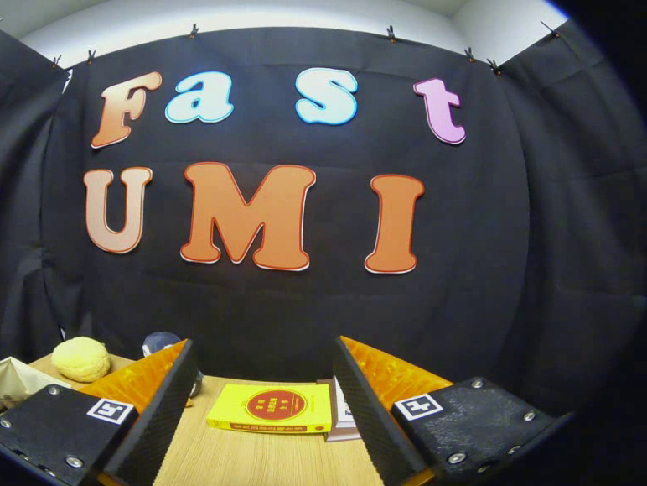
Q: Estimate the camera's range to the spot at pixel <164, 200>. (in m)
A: 0.696 m.
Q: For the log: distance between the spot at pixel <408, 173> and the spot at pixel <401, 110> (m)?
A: 0.226 m.
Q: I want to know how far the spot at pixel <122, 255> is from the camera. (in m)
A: 0.710 m.
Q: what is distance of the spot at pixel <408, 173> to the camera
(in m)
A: 0.739 m.
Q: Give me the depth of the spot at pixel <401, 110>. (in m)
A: 0.721 m.
